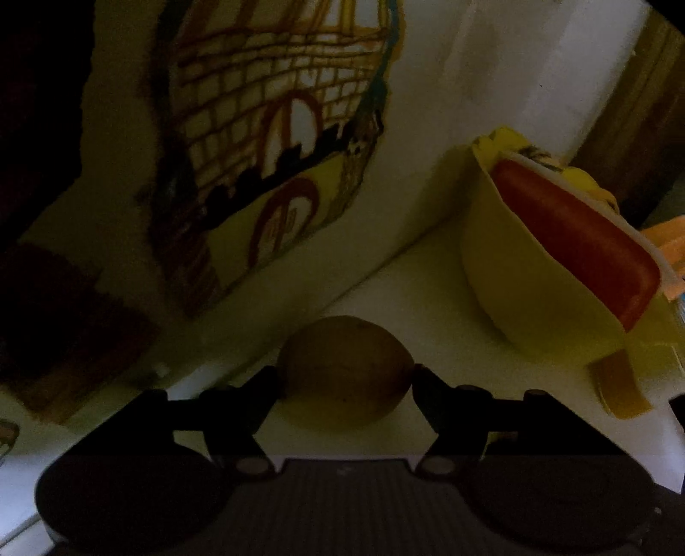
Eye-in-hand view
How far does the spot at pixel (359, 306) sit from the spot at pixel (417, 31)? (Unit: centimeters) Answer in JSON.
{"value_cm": 16.2}
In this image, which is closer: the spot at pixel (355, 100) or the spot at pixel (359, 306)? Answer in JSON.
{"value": "spot at pixel (355, 100)"}
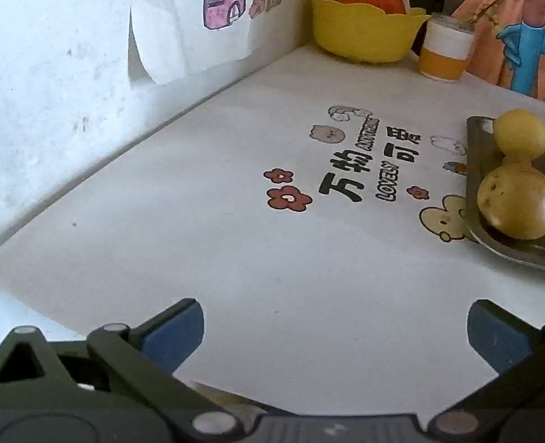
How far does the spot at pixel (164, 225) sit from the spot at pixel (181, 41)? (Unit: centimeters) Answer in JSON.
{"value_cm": 16.9}
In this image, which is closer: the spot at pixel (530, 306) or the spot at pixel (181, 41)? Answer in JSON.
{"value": "spot at pixel (530, 306)"}
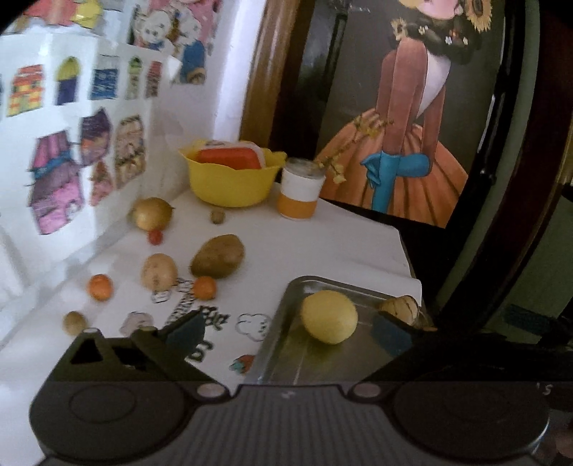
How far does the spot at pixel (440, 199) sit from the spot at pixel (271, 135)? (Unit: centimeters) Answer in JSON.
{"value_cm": 68.2}
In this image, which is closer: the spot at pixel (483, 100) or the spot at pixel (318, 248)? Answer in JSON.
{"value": "spot at pixel (318, 248)"}
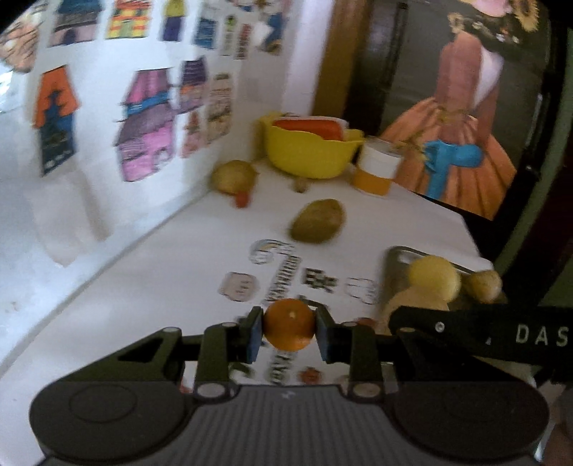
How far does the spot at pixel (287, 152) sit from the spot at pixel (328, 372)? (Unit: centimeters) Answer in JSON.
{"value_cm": 37.5}
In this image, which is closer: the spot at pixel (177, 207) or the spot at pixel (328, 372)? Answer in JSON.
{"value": "spot at pixel (328, 372)"}
